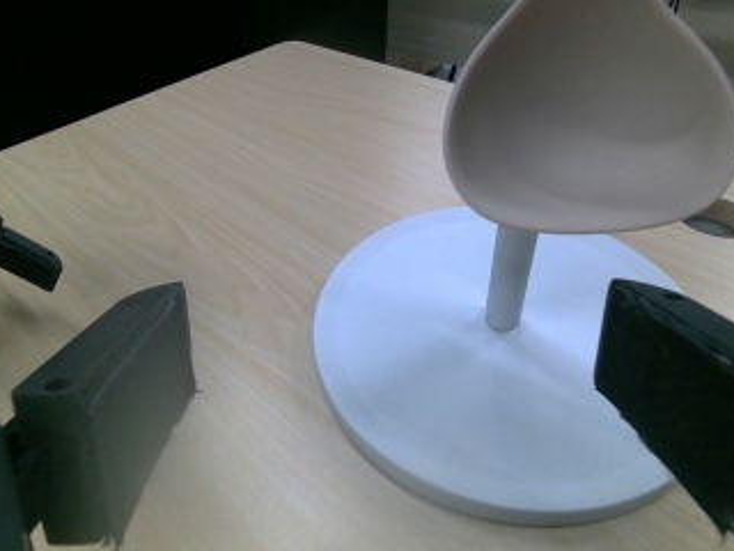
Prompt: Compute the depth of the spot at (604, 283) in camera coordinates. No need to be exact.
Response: Around 29 centimeters.

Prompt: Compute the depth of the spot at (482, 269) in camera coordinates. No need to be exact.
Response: Around 31 centimeters.

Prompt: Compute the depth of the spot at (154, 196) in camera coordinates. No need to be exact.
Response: Around 41 centimeters.

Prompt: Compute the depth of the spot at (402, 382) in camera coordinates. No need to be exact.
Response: Around 25 centimeters.

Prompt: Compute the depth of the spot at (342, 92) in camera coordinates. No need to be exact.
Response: Around 54 centimeters.

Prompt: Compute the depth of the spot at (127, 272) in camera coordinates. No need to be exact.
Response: Around 34 centimeters.

